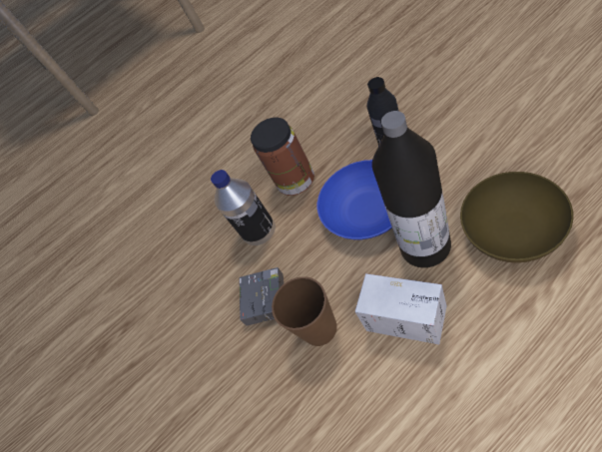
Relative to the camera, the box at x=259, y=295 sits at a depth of 883 mm.
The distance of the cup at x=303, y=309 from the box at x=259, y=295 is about 91 mm.
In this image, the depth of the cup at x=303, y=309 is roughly 839 mm.
